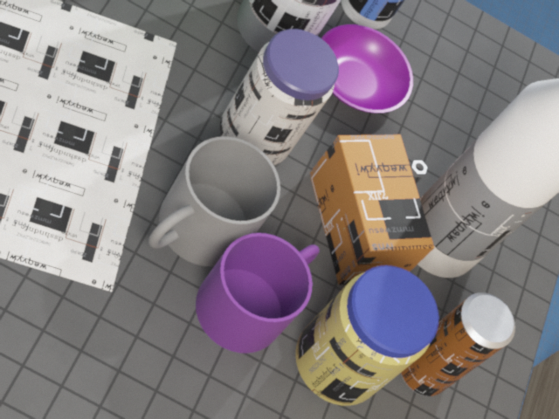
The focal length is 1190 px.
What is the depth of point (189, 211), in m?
1.050
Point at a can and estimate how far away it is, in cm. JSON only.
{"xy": [461, 344], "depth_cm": 104.3}
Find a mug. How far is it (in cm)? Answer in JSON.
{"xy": [258, 288], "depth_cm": 112.4}
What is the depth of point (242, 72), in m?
1.244
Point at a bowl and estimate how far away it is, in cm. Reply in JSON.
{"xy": [369, 69], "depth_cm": 130.3}
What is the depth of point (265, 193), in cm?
110.7
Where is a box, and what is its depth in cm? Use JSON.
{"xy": [369, 205], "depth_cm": 112.3}
